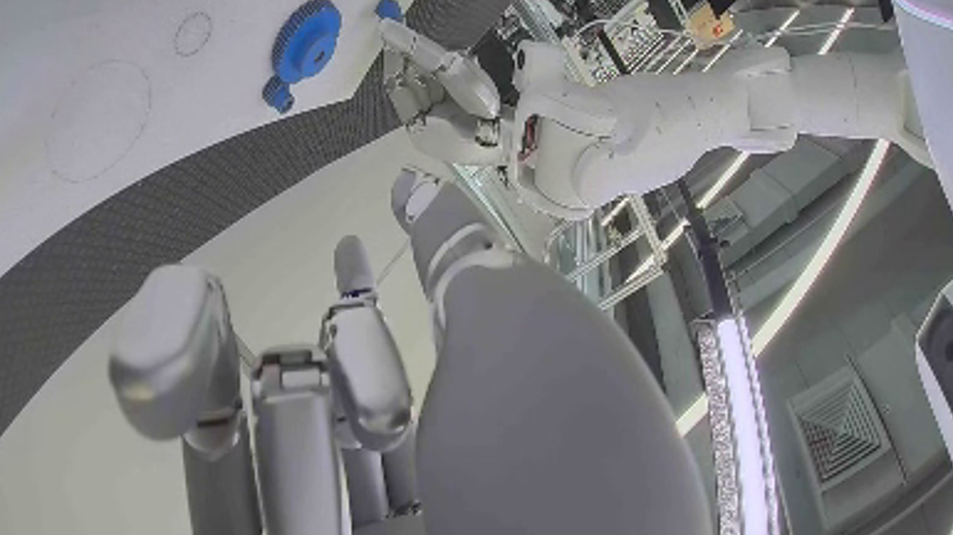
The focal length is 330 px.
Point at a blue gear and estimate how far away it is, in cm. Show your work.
Pixel: (308, 40)
Edge pixels: (287, 80), (327, 0)
Span in the image = sqrt((327 - 287)^2 + (80 - 0)^2) = 89 px
Physical span ≈ 5.9 cm
Distance from the camera = focal length * physical span / span in the image = 330 * 5.9 / 89 = 21.9 cm
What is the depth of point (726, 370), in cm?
52.7
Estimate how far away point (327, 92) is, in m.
0.34
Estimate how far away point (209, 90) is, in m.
0.18
